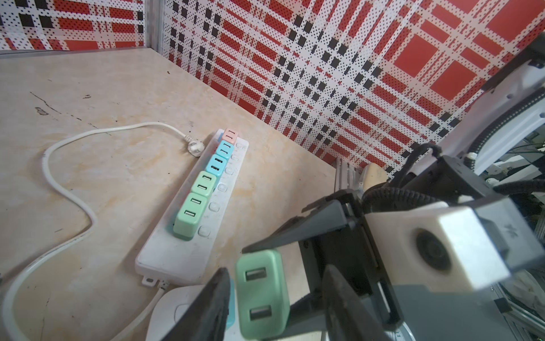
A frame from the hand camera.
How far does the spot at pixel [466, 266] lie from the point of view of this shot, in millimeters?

84 mm

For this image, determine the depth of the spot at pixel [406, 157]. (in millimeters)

618 mm

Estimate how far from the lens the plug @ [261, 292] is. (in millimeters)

106 mm

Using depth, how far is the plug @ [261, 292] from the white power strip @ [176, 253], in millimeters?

182 mm

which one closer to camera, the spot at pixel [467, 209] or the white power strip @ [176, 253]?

The spot at pixel [467, 209]

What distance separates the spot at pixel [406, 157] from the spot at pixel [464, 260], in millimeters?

633 mm

